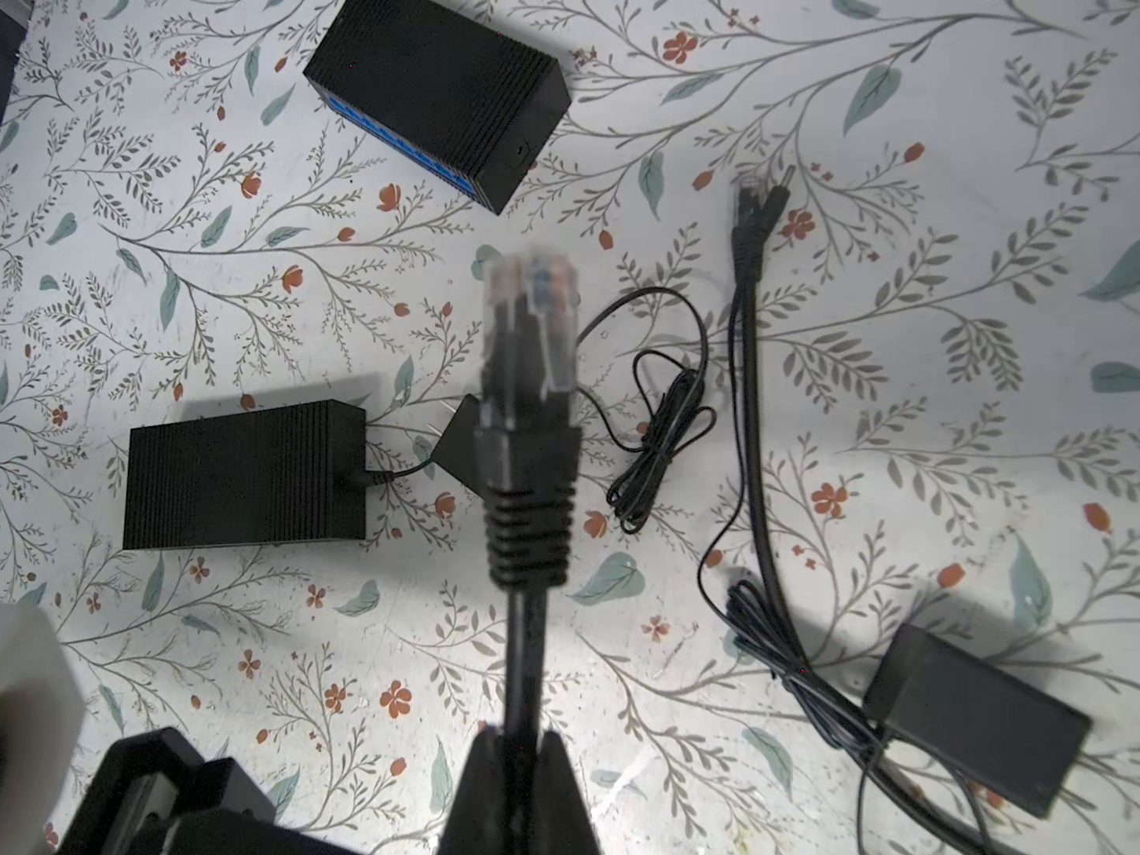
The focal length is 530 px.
Operator: Teleop here, how wide is the power adapter at 1000,731 so I can set the jaws? Tell me briefly.
Robot: About 1.3 in across.
Operator: distance the power adapter at 1000,731 and the black box at 462,96
Tell me briefly.
Robot: Straight line: 12.9 in.
